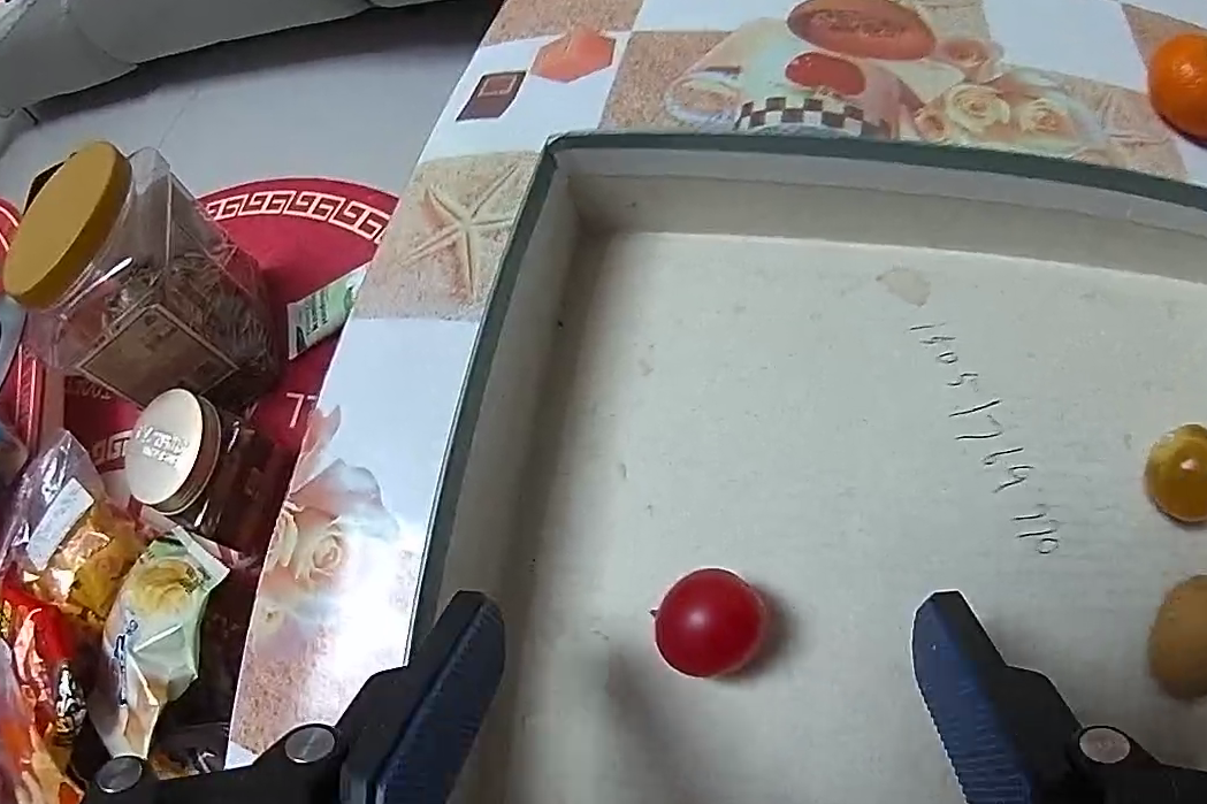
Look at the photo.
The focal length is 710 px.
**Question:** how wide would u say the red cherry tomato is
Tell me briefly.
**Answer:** 2.2 cm, roughly.

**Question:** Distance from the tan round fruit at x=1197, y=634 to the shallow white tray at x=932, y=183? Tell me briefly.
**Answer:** Looks like 12.0 cm.

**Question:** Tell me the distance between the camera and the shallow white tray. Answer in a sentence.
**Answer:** It's 16.2 cm away.

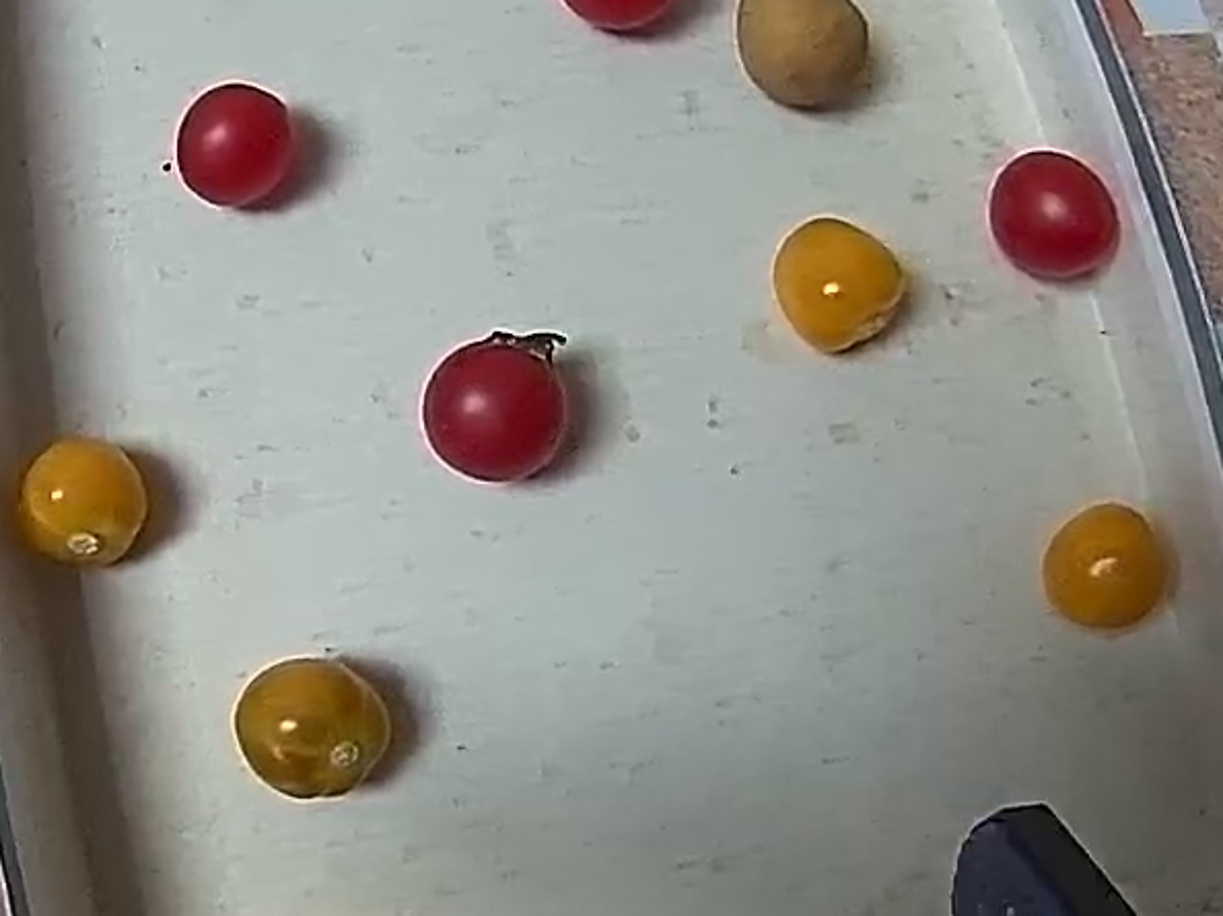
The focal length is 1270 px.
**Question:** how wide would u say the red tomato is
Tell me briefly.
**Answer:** 2.4 cm, roughly.

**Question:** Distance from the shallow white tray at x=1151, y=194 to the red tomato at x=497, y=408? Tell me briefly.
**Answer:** Looks like 12.0 cm.

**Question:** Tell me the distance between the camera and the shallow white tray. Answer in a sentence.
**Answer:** It's 19.0 cm away.

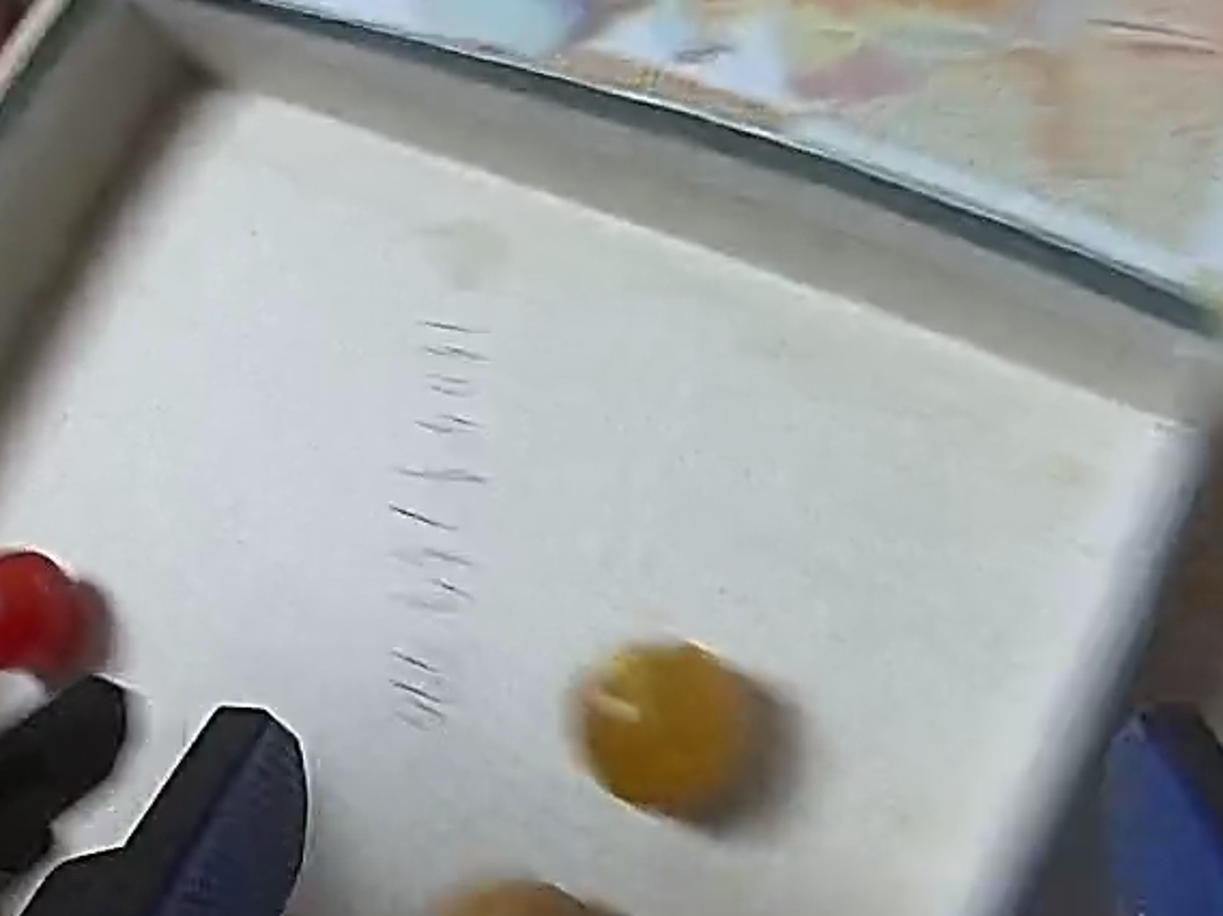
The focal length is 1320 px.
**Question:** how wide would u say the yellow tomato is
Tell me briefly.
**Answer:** 2.2 cm, roughly.

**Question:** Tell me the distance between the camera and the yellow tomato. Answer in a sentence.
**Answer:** It's 15.8 cm away.

